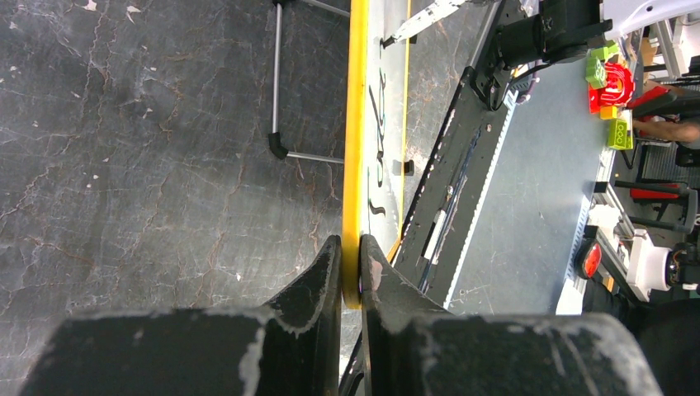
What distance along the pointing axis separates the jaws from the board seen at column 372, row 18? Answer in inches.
2.5in

